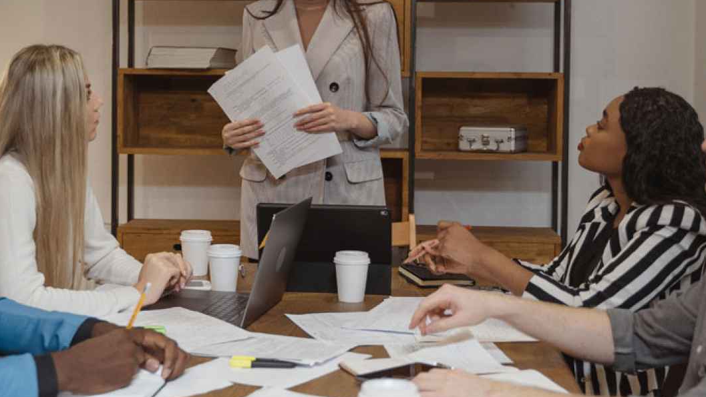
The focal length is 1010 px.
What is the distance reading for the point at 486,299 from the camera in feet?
5.72

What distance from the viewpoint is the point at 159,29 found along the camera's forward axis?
443 cm

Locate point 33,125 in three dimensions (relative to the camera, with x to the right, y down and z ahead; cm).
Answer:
(-67, -15, 210)

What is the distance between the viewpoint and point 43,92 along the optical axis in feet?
6.92

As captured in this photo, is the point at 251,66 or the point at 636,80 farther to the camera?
the point at 636,80

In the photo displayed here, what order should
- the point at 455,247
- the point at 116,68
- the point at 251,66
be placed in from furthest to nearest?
1. the point at 116,68
2. the point at 251,66
3. the point at 455,247

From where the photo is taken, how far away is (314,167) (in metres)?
3.00

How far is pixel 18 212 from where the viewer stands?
6.43 ft

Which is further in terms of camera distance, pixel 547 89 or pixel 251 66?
pixel 547 89

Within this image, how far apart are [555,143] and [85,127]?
238 cm

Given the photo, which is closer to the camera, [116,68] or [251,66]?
[251,66]

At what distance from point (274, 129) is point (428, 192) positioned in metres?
1.65

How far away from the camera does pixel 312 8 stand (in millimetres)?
3127

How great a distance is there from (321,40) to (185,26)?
1528mm

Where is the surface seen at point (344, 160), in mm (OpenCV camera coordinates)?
(-25, -115, 3051)

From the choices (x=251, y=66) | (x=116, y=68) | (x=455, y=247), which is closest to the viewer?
(x=455, y=247)

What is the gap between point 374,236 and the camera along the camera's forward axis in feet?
7.55

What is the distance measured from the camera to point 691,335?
5.57 feet

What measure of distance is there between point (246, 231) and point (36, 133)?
1.10 metres

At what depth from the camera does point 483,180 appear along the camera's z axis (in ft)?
14.7

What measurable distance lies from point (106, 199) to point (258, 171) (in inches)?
67.7

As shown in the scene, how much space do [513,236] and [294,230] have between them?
7.18 ft

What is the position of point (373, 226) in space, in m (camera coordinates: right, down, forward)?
(0.05, 0.06, 2.30)
